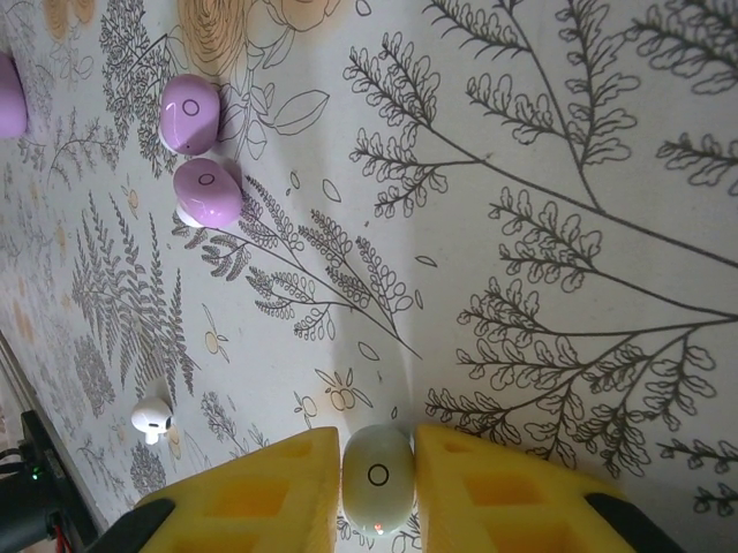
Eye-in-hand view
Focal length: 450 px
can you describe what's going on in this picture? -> a gripper with yellow fingers is holding a pale, glossy earbud over a light surface printed with leafy branches and flowers. two purple earbuds sit together further up, and a small white one lies off to the left. part of another purple object and some dark equipment show at the left edge.
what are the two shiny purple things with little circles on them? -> a pair of wireless earbuds
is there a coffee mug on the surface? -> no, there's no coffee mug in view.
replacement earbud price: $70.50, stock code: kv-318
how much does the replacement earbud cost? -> the replacement earbud costs $70.50.
Please tell me the depth of the pale bud at pixel (378, 475) as seen from the camera. Reply in plain English. -> 3.5 inches, roughly.
